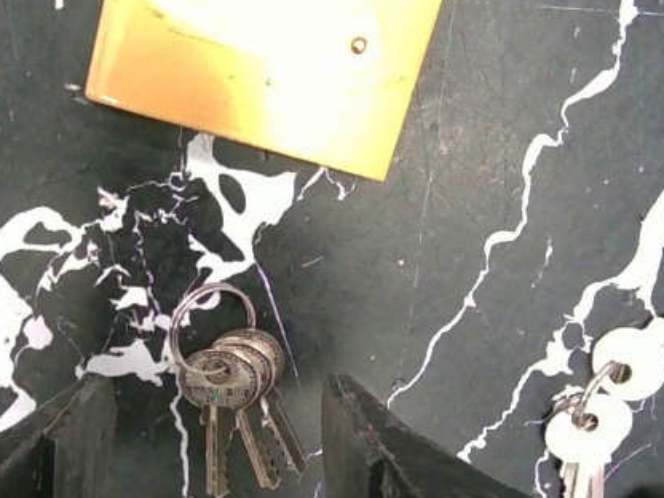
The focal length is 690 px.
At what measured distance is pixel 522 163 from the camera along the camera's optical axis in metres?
0.173

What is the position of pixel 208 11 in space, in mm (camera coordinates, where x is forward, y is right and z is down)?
(141, -25, -47)

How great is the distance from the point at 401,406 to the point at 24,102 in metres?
0.119

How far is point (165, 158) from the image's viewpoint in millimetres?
160

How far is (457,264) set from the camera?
0.176 metres

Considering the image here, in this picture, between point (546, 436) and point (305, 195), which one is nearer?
point (305, 195)

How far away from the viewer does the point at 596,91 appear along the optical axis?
0.172 metres

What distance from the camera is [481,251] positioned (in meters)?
0.176

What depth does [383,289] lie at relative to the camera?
17.4 centimetres

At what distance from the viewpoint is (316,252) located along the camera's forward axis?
170mm

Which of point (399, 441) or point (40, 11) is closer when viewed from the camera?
point (399, 441)

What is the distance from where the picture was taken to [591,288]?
0.600ft

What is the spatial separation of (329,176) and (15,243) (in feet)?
0.251

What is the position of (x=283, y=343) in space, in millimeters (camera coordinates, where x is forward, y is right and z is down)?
(173, -13, 24)

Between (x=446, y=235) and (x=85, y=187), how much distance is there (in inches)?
3.43

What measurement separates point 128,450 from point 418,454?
10.4 cm

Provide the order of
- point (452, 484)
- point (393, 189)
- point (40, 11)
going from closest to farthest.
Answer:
point (452, 484) < point (40, 11) < point (393, 189)

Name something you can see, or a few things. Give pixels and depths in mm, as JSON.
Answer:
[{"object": "key", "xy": [227, 388], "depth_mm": 169}]
